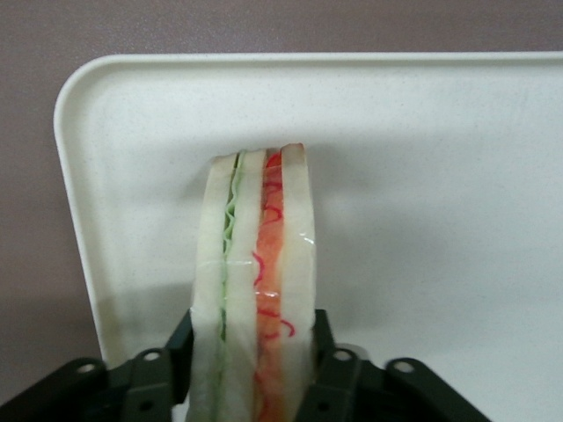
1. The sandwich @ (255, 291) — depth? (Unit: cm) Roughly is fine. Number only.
13
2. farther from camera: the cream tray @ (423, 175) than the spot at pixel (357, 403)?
yes
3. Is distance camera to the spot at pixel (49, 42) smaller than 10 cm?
no
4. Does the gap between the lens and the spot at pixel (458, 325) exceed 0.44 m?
no
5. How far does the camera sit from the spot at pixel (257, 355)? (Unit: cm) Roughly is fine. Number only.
12
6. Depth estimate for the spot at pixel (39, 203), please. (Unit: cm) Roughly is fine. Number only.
17
